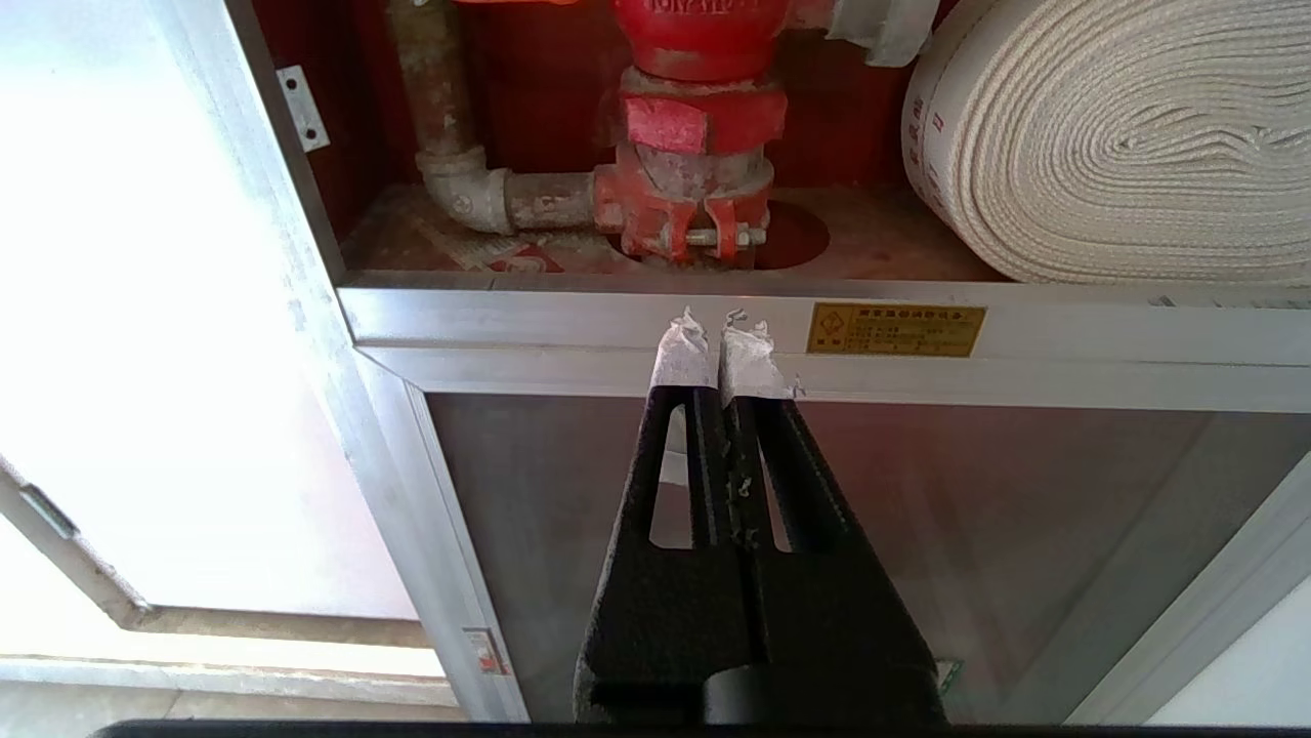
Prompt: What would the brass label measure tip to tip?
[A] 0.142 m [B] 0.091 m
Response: B

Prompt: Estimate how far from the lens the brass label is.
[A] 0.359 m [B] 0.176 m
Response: A

